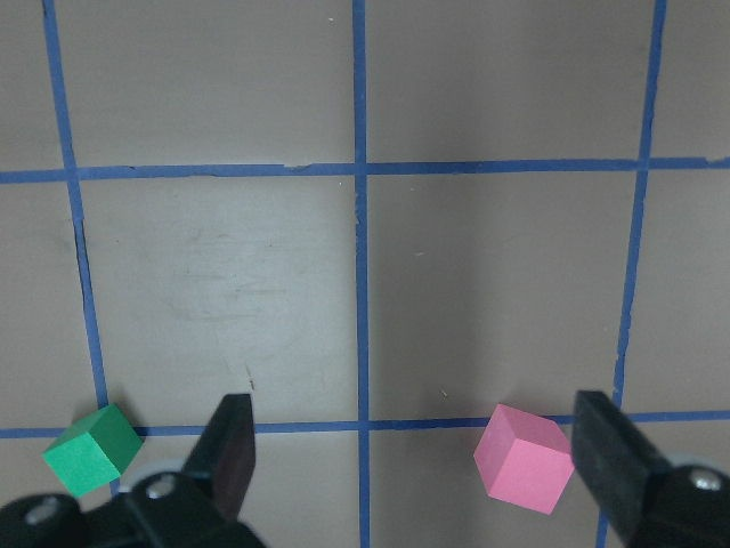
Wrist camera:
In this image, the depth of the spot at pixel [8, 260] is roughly 45 centimeters.
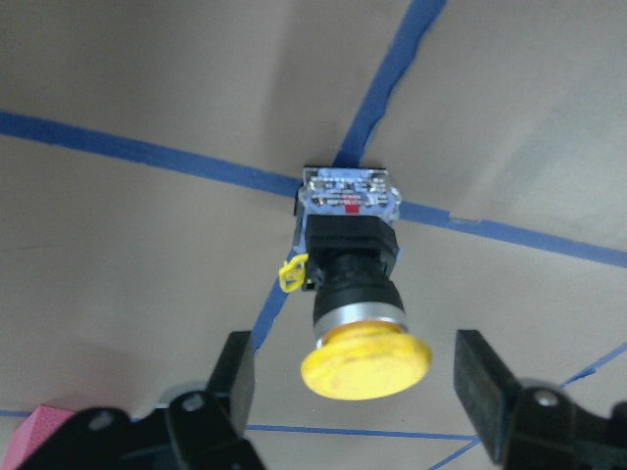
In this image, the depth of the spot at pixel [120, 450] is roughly 10 centimeters.
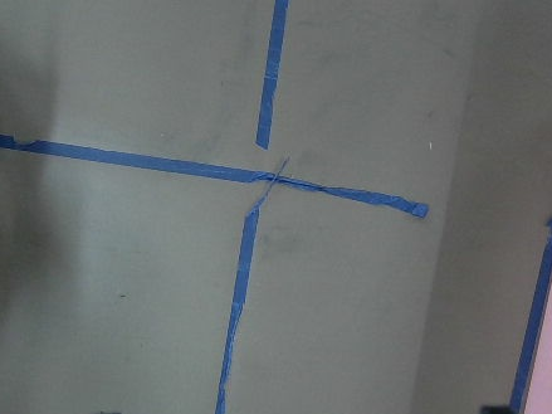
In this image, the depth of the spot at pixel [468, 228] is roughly 46 centimeters.
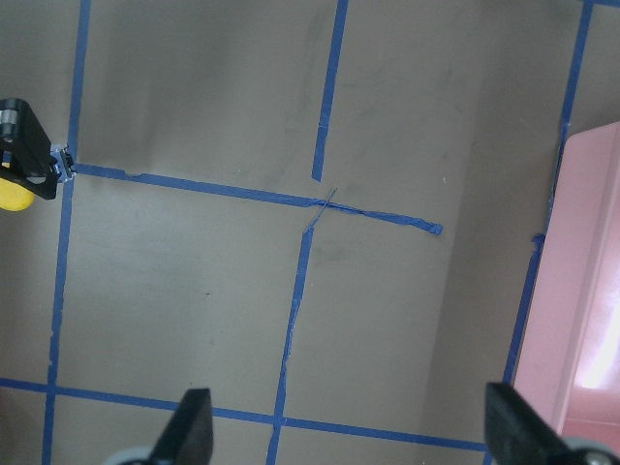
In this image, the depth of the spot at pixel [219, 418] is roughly 48 centimeters.
